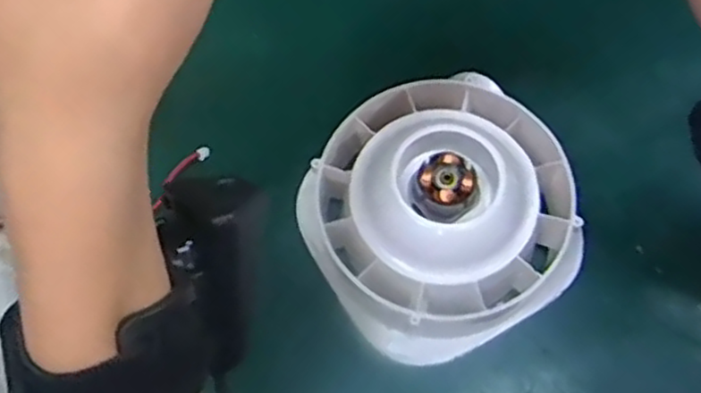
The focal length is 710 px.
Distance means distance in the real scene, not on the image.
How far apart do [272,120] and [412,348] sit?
19.1 centimetres

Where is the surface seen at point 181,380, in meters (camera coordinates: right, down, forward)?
(-0.049, 0.053, 0.206)

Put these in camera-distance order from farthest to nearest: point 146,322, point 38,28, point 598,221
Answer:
point 598,221 > point 146,322 > point 38,28

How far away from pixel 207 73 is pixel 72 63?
31.7cm

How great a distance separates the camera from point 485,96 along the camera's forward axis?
1.254ft

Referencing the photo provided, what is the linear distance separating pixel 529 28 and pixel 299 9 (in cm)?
14.7

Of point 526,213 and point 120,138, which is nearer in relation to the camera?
point 120,138

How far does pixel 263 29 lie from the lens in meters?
0.467

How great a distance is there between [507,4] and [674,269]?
0.601 ft

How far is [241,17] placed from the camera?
0.464 metres

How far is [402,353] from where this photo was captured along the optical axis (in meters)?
0.370

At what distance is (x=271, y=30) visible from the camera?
467 millimetres

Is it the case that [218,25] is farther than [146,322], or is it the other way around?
[218,25]

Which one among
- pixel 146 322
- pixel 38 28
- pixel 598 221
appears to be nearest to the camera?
pixel 38 28

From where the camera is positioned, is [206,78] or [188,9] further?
[206,78]

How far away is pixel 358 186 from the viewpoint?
1.176 ft

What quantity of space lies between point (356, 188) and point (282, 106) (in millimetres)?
142

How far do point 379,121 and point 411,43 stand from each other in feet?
0.346

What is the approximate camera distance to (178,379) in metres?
0.206

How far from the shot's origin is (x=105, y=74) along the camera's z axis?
16.0 centimetres

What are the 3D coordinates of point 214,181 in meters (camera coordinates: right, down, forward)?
(-0.049, -0.005, 0.258)

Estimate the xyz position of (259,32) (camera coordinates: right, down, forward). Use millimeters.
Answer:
(-59, -107, 467)

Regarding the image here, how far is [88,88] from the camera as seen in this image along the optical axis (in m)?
0.161
